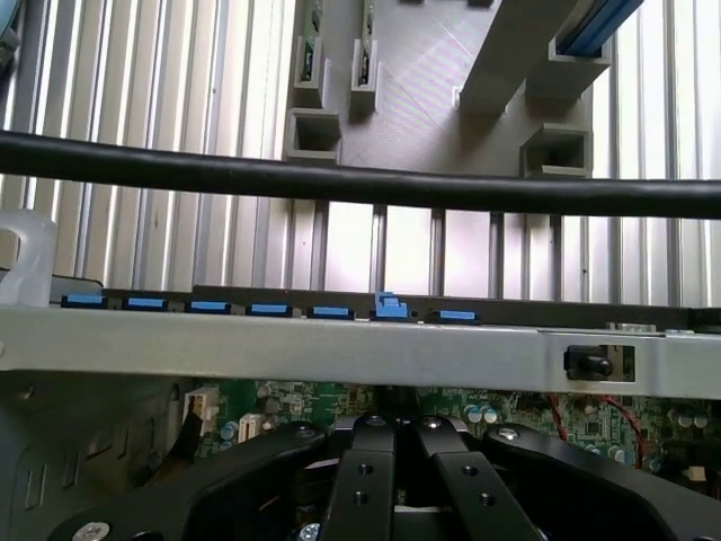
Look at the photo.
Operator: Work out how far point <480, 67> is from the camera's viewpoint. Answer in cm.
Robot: ~25.1 cm
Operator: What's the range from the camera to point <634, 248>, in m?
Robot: ~0.298 m
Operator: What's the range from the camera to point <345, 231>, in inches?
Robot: ~11.7 in
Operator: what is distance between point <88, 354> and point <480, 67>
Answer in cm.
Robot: ~24.0 cm
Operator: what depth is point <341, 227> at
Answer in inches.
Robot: ~11.7 in
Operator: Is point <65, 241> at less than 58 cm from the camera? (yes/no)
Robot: yes
